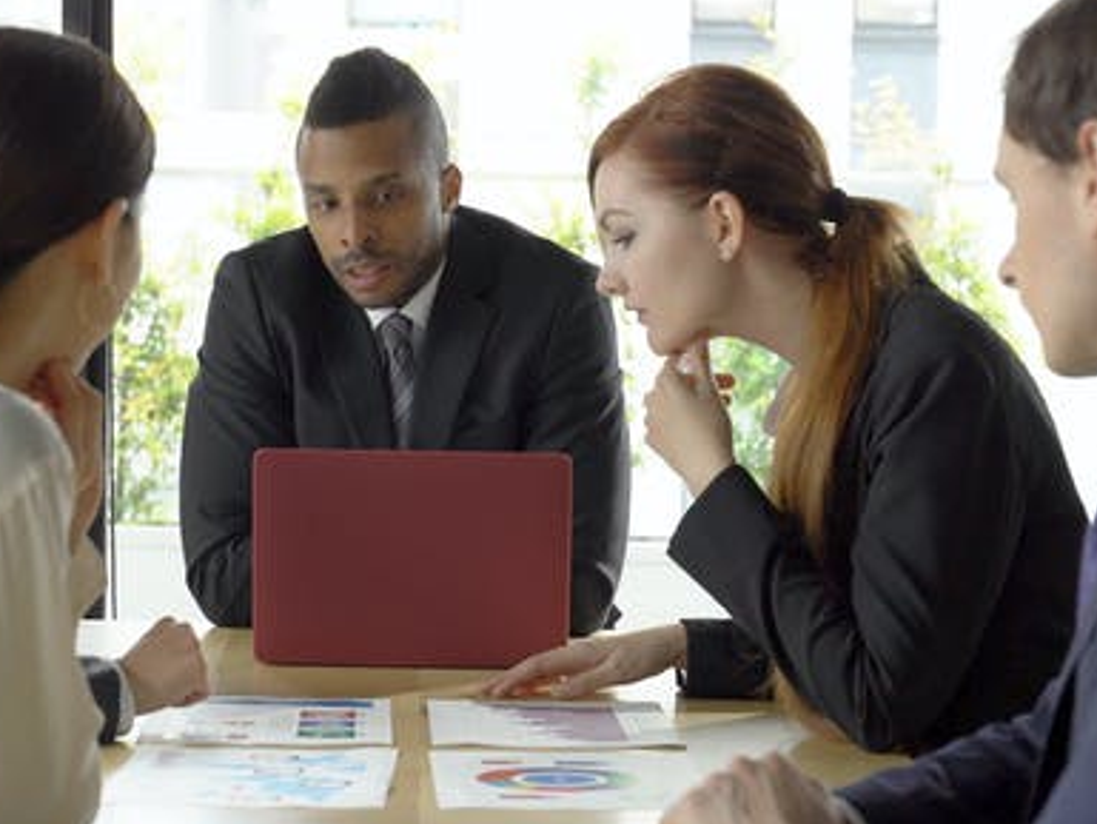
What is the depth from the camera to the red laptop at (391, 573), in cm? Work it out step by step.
Edge pixels: (251, 559), (572, 559)
Physical size across the view ≈ 36.8 cm
Size in pixels = 572 - 251 = 321 px
Focal length ≈ 2350 px
Depth = focal length × physical size / size in pixels = 2350 × 36.8 / 321 = 269.4 cm
